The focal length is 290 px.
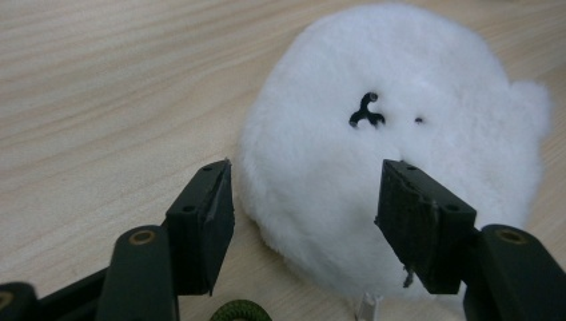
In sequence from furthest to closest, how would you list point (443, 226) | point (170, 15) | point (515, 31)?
1. point (515, 31)
2. point (170, 15)
3. point (443, 226)

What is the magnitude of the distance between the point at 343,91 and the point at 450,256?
0.309 ft

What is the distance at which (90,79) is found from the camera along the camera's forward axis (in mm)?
125

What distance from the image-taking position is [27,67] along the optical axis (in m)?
0.120

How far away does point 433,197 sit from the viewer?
73mm

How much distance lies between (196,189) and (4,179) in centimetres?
8.8

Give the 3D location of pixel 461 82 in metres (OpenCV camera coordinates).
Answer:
(0.097, -0.043, 0.157)

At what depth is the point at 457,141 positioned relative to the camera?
0.493 feet

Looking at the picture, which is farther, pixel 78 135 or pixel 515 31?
pixel 515 31

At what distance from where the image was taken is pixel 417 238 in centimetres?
7.7

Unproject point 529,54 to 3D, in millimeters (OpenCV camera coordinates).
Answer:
(169, -73, 197)

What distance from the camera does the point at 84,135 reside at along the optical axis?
11.9 centimetres

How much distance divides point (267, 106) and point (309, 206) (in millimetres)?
49

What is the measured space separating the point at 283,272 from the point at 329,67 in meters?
0.099

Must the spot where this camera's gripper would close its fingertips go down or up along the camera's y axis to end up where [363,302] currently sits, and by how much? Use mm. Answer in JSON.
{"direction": "down", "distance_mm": 55}

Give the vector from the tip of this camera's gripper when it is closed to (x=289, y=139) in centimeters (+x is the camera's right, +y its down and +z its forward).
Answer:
(-0.7, -1.7, 1.6)

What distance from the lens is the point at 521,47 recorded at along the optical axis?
19.7cm

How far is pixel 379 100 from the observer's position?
0.483 ft

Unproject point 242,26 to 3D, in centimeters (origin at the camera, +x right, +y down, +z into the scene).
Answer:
(-2.1, -7.0, 15.0)

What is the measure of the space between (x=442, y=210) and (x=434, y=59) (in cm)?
12.0

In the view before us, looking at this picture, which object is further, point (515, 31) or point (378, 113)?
point (515, 31)

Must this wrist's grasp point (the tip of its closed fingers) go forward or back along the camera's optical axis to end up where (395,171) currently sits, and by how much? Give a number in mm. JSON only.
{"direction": "back", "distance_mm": 23}

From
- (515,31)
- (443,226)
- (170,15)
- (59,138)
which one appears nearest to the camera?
(443,226)

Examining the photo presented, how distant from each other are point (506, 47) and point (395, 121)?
11.8 cm

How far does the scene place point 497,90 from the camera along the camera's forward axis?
0.159 metres

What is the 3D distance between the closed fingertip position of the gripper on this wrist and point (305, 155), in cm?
1.9
